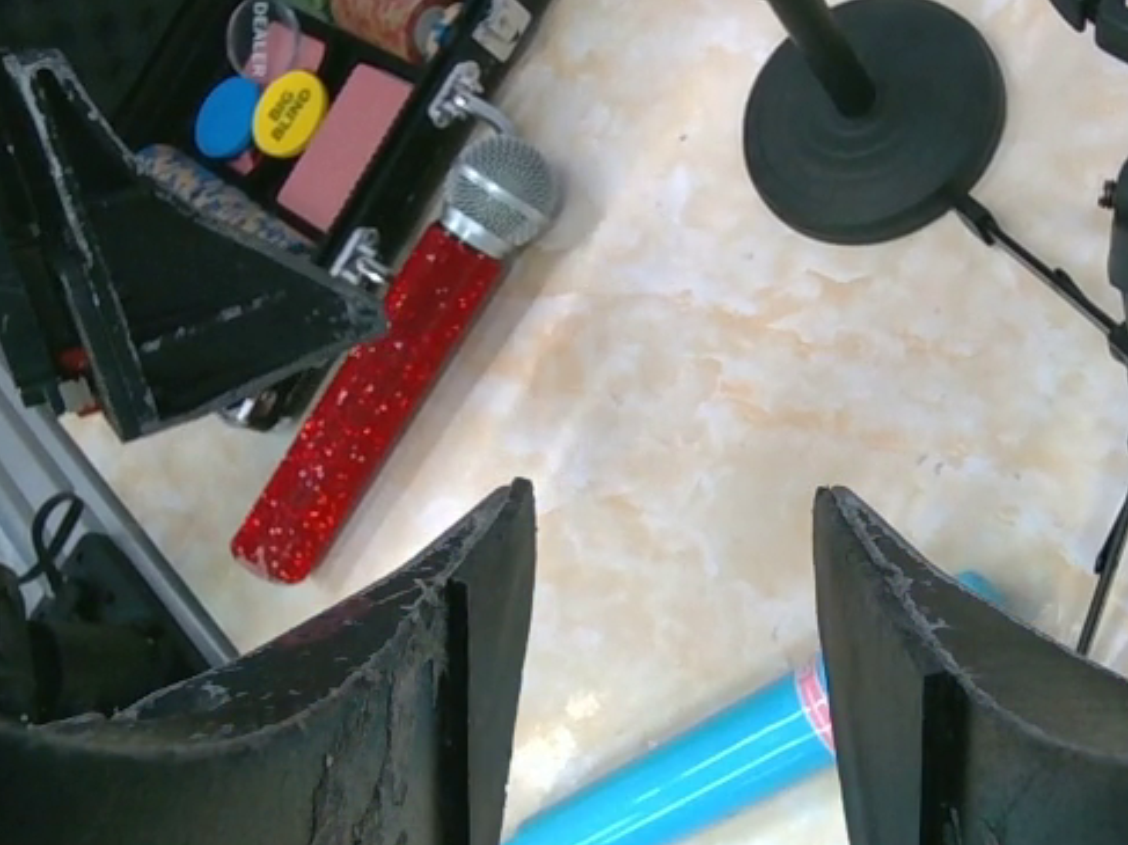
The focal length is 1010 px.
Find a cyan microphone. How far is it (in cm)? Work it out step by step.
Location: (691, 790)
Endpoints: (642, 758), (682, 839)
Span in pixels = √((682 - 642)² + (839 - 758)²) = 90 px
Physical span ≈ 3.0 cm
Distance from the camera = focal length · physical span / span in pixels = 1010 · 3.0 / 90 = 33.7 cm
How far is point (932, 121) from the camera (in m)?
0.395
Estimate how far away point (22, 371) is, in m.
0.265
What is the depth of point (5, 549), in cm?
59.6
